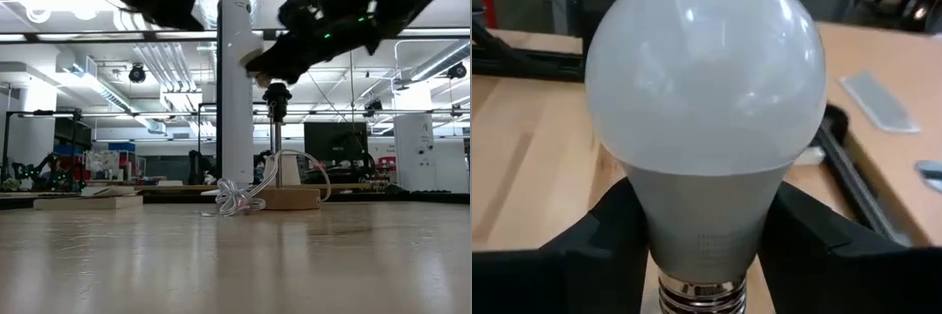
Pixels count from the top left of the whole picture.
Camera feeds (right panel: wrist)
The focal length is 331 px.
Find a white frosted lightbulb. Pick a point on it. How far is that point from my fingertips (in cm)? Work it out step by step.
Where the fingertips would meet: pixel (710, 185), depth ≈ 10.9 cm
White frosted lightbulb: pixel (707, 71), depth ≈ 6.2 cm
Ahead = object depth − fingertip depth = 6.2 − 10.9 = -4.7 cm
Right of the fingertips ≈ -0.5 cm
Down from the fingertips ≈ -2.9 cm
Straight-line distance = √(ahead² + right² + down²) = √((-4.7)² + (-0.5)² + (-2.9)²) = 5.5 cm
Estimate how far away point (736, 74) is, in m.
0.06
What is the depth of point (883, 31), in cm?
103.2
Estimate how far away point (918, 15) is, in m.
2.72
